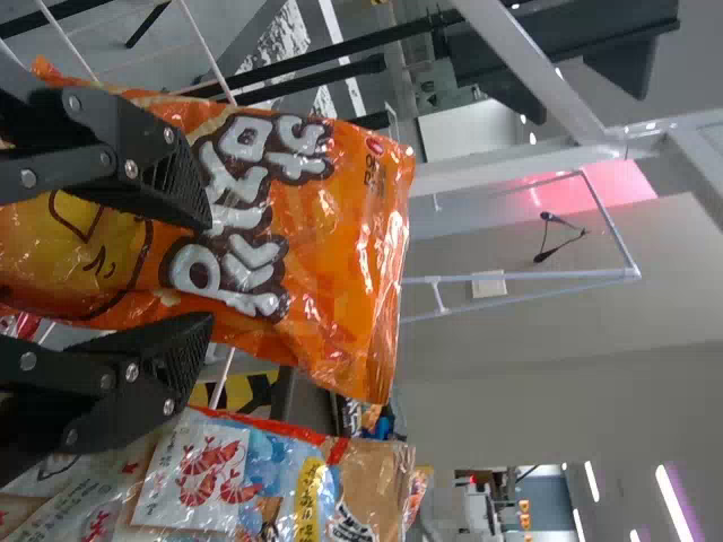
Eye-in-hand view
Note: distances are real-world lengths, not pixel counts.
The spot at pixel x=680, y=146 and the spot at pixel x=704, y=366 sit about 137.3 centimetres from each other.
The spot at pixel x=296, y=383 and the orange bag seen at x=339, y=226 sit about 79.1 centimetres from each other.
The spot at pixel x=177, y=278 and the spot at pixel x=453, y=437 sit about 163.4 centimetres from each other.
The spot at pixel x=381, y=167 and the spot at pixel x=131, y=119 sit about 14.7 centimetres from each other.
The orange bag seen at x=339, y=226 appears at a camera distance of 21.1 centimetres.
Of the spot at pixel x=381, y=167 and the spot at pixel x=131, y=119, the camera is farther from the spot at pixel x=381, y=167.
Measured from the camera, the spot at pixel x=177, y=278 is 18.7 centimetres away.
